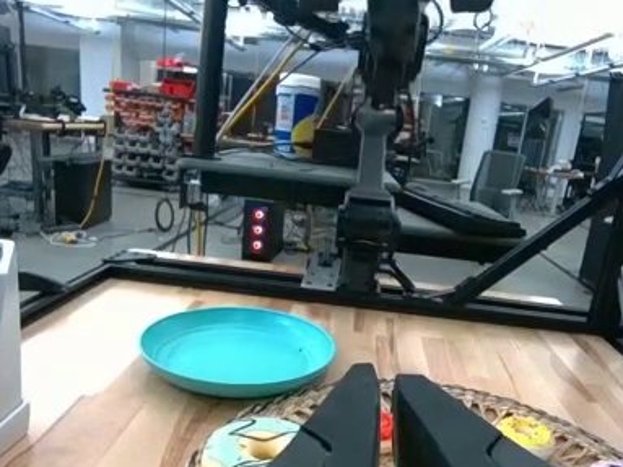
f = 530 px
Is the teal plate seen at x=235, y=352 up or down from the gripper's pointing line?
down
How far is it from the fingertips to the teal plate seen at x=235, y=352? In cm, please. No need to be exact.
roughly 38 cm
